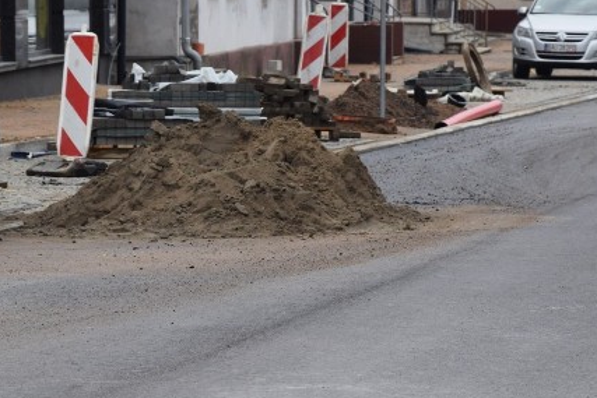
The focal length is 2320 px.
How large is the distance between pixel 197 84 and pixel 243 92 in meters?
0.76

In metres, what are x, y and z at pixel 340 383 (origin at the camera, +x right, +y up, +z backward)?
(0.17, -0.74, -9.33)

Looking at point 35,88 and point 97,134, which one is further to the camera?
point 35,88

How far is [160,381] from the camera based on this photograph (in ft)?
30.5

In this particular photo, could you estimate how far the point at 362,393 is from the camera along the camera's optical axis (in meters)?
9.10

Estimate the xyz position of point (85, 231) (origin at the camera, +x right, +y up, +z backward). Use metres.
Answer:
(-1.42, -0.22, -15.49)

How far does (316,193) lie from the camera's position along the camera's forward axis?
16.2 m

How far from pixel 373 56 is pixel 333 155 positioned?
30956 mm

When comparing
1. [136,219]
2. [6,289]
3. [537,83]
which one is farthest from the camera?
[537,83]

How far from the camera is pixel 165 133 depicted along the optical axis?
16940 millimetres

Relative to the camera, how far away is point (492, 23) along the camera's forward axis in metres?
66.8

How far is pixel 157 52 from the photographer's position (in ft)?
122

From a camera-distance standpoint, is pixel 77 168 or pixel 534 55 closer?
pixel 77 168

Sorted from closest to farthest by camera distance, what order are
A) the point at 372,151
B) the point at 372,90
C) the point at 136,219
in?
the point at 136,219 → the point at 372,151 → the point at 372,90

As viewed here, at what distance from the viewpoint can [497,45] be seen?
59.7m

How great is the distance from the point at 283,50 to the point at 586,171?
2335 centimetres

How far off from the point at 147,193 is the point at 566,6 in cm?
2683

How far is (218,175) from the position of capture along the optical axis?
1608 centimetres

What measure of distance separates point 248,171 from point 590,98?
781 inches

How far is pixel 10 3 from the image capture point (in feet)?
105

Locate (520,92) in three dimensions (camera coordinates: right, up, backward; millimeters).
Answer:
(3520, 1685, -36917)

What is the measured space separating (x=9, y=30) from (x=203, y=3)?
22.8 ft

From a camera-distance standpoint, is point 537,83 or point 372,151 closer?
point 372,151
